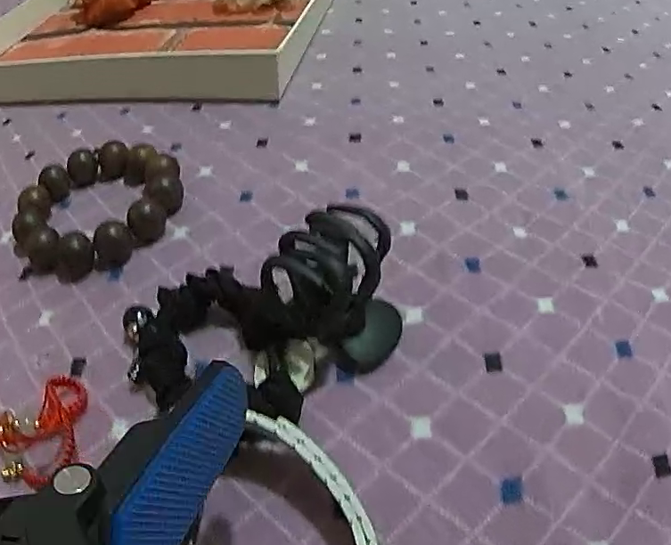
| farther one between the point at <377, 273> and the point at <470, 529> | The point at <377, 273>. |
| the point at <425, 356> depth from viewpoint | 19.8 centimetres. |
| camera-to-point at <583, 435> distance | 16.8 centimetres. |
